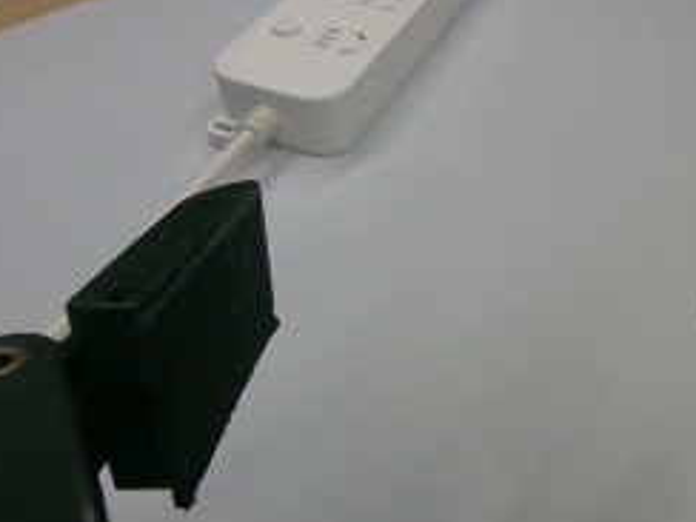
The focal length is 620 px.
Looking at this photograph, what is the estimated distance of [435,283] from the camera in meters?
0.234

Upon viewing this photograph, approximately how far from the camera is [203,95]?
326 mm

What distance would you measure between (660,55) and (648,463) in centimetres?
23.1

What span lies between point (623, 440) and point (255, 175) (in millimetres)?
187

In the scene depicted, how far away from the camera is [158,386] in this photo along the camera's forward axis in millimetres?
77

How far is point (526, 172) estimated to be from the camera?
0.871 ft

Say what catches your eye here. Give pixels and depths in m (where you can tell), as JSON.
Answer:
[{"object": "cord", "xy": [229, 161]}, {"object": "strip", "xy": [355, 24], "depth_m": 0.300}]

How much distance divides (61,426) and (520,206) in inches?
8.53

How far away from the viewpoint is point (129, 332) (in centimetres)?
7.5

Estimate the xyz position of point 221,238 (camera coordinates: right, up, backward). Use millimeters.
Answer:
(-18, 3, -92)

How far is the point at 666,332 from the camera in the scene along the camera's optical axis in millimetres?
206

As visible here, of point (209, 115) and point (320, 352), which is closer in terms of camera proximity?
point (320, 352)

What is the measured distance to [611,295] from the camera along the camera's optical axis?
219 mm

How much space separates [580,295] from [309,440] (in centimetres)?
10.9

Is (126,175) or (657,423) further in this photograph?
(126,175)

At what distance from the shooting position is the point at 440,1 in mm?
326

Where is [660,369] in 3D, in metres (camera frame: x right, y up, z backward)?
(0.106, -0.037, -0.197)

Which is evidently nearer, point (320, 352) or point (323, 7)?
point (320, 352)
